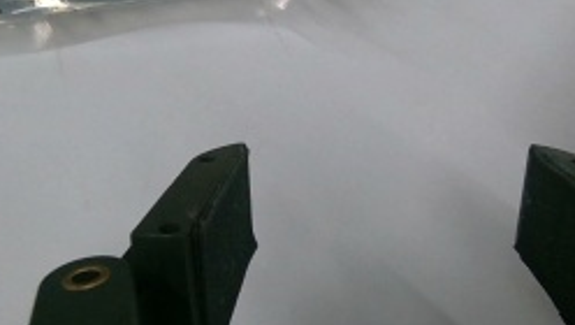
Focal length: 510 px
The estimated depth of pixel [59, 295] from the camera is 6.6 centimeters.
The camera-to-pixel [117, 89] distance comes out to 17.4 centimeters.
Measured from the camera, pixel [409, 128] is 15.8 centimeters away.
